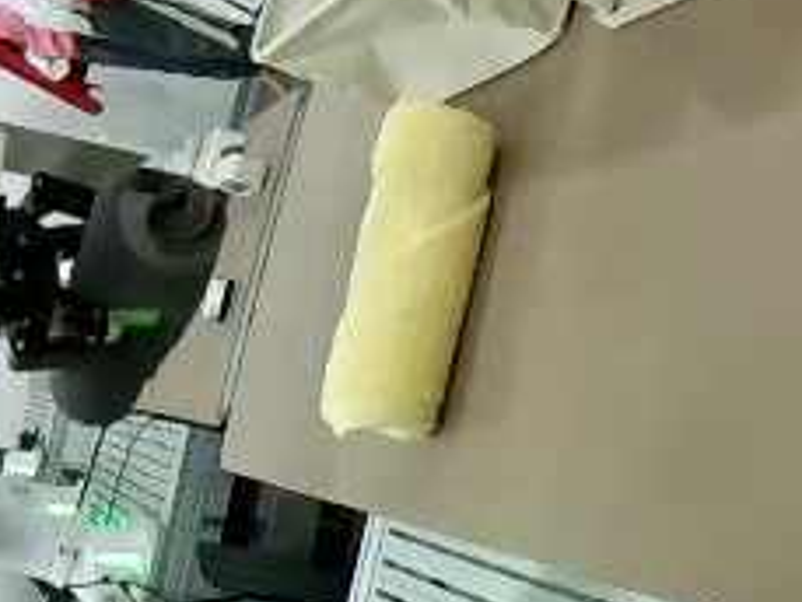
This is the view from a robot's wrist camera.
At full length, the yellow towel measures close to 21.5 cm.
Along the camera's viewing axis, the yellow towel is 77.8 cm out.
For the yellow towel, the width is 7.6 cm.
